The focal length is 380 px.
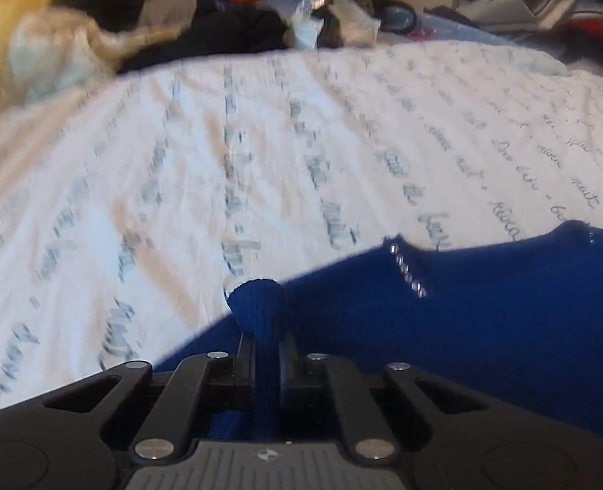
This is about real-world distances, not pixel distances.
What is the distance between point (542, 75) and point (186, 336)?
73.6cm

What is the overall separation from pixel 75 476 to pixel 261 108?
36.5 centimetres

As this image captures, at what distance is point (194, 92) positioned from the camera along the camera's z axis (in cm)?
39.8

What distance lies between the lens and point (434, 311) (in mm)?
175

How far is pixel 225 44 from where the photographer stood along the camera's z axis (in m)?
0.52

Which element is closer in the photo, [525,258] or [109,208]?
[525,258]

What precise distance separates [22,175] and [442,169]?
379mm

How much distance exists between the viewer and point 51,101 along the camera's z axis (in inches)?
15.39

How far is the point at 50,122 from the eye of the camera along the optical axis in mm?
350

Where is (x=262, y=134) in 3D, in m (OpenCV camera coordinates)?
(-0.033, -0.099, 0.324)

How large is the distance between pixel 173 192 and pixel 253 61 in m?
0.31

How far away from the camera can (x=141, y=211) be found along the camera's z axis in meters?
0.25

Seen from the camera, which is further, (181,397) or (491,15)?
(491,15)

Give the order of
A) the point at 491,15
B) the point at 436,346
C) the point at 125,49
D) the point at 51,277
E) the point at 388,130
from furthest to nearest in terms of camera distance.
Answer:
1. the point at 491,15
2. the point at 125,49
3. the point at 388,130
4. the point at 51,277
5. the point at 436,346

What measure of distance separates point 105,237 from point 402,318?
0.625 ft

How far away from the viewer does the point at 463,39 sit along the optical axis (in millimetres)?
700

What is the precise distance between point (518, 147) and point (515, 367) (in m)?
0.27

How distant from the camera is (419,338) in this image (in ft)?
0.55

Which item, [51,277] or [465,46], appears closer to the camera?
[51,277]

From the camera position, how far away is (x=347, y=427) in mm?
67

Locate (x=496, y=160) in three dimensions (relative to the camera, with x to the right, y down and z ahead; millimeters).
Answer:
(183, -78, 309)

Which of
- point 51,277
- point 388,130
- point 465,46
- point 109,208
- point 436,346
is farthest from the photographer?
point 465,46

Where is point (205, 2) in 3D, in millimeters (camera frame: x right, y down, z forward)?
(-203, -555, 705)
